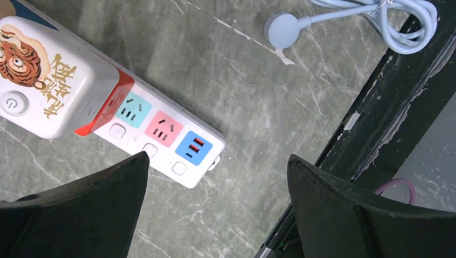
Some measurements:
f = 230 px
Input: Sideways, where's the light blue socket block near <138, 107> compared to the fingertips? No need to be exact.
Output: left by 9 centimetres
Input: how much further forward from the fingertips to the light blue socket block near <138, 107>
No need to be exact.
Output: 10 centimetres
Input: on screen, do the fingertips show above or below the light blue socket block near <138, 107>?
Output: below
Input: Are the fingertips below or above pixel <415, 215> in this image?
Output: above
